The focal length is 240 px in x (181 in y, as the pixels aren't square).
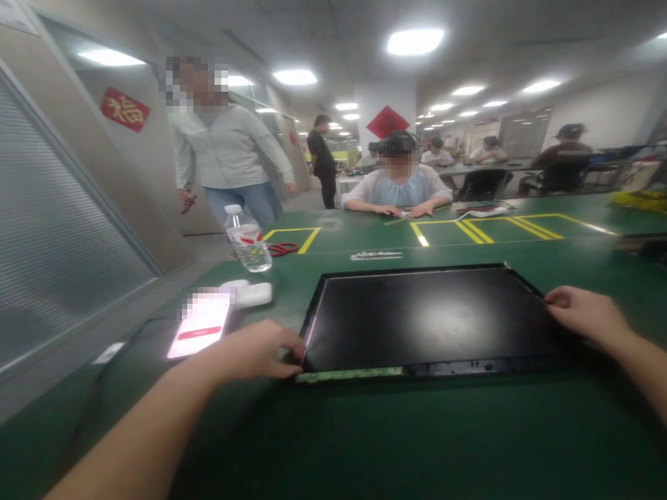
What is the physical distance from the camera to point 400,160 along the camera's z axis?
3.441 feet

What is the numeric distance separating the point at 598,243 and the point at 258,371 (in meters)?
0.937

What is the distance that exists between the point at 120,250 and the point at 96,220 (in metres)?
0.279

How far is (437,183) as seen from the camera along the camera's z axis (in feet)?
3.881

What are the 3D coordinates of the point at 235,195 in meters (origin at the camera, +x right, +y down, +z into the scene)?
(-0.624, -0.487, 1.718)

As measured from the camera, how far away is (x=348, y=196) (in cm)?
127.4

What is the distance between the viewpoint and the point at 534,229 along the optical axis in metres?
0.702

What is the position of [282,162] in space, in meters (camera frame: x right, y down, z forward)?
(-0.294, -0.705, 1.495)

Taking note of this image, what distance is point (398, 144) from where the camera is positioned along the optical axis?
103.6 cm

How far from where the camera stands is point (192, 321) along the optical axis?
47.9 centimetres

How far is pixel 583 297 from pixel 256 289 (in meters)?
0.585

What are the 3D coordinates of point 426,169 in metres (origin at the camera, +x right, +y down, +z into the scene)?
(0.485, -0.563, 1.157)

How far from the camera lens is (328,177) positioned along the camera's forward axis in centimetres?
308.2

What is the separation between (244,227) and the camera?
24.13 inches

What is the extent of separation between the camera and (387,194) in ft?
3.994
